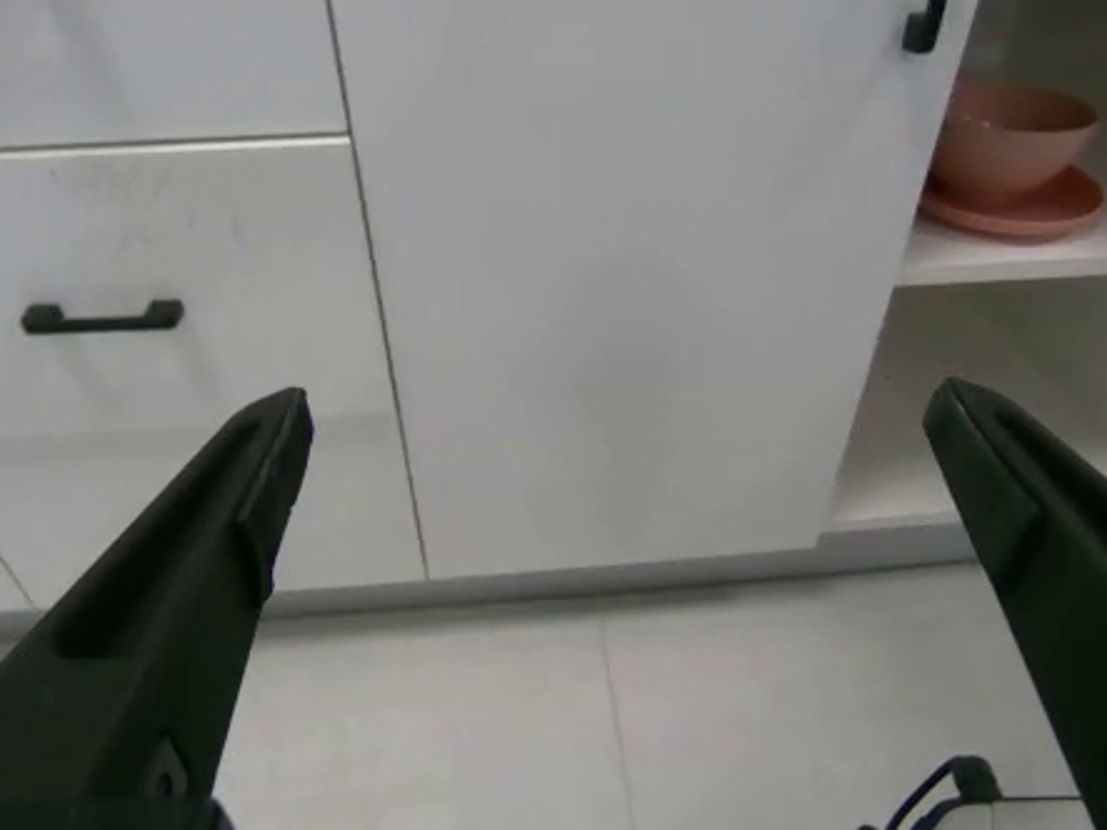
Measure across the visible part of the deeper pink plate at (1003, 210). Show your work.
Actual size ≈ 14.6 cm
Edges: (932, 219), (1103, 198)
Size in the image = √((1103 - 932)² + (219 - 198)²) = 172 px
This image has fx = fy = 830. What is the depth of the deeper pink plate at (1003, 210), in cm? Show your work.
Depth = focal length × actual size / size in the image = 830 × 14.6 / 172 = 70.5 cm
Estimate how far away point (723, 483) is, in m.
0.746
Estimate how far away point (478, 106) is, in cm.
50.8
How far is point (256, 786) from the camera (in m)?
0.744
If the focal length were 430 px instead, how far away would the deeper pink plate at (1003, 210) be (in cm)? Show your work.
Depth = focal length × actual size / size in the image = 430 × 14.6 / 172 = 36.5 cm
